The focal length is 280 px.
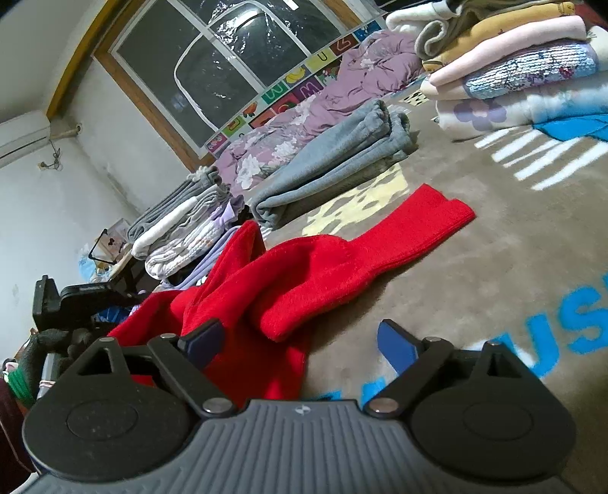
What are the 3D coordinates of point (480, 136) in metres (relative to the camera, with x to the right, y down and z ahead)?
(0.175, -0.117, 0.217)

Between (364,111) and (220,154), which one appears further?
(220,154)

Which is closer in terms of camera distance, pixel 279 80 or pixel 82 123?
pixel 279 80

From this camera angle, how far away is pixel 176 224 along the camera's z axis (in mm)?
533

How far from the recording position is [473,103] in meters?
0.196

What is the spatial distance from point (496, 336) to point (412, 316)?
4.8cm

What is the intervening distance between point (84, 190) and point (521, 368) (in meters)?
2.515

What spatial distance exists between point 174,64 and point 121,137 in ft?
2.407

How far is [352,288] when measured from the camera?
16.3 cm

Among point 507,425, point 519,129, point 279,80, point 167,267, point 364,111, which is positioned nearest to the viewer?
point 507,425

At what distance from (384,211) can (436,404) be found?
0.666 ft

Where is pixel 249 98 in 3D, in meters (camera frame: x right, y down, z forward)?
(-0.317, -0.972, 1.543)

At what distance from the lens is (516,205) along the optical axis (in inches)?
5.05

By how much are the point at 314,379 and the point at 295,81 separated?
166.5cm

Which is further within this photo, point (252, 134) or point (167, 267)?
point (252, 134)

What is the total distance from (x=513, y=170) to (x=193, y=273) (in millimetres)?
554

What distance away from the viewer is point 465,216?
152mm

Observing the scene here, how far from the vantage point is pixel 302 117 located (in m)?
1.284

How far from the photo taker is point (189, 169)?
6.047 feet

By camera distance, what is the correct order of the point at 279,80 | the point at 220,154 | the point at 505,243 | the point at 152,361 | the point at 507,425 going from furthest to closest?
1. the point at 220,154
2. the point at 279,80
3. the point at 505,243
4. the point at 152,361
5. the point at 507,425

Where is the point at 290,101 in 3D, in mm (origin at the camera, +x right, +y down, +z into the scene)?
(-58, -907, 1491)

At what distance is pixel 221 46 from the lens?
1358mm

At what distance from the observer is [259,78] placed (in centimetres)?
146.2
